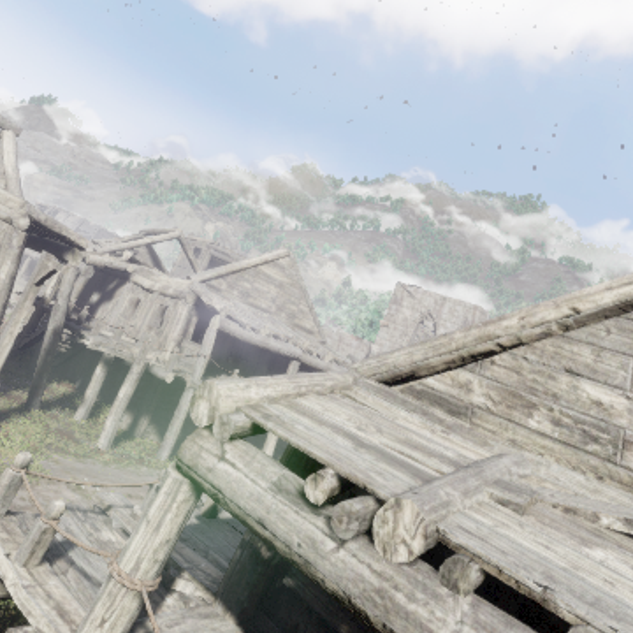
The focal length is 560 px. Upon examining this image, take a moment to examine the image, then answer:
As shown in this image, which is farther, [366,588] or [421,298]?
[421,298]

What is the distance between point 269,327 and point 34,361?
9.67m

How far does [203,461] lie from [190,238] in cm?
4250

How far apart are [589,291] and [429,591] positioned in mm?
3668

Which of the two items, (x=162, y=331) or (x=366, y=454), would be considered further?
(x=162, y=331)

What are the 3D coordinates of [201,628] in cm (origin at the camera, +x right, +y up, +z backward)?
(-130, -335, -669)

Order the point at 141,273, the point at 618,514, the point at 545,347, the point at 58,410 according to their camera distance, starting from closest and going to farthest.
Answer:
the point at 618,514
the point at 545,347
the point at 58,410
the point at 141,273

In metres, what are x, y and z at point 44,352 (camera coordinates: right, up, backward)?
(-8.62, -1.09, -17.48)

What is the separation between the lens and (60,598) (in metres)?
5.99

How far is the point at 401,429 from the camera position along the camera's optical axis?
632 centimetres

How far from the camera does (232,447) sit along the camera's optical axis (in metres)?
5.47

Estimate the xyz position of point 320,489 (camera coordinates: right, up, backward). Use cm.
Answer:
(1, -137, -489)

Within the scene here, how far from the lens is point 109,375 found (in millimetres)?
22883

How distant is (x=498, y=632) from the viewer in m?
3.91

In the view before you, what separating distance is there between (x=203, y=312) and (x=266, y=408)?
16974 mm

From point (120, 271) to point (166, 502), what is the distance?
20.4 m

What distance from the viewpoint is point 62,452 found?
619 inches

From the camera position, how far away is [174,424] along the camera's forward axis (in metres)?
19.4

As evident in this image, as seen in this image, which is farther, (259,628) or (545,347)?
(259,628)

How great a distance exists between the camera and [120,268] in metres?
24.1

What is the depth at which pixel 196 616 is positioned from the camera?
6.85 m

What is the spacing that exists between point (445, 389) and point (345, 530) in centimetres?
299

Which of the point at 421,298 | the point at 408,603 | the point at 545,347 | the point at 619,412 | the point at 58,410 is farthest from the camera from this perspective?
the point at 421,298
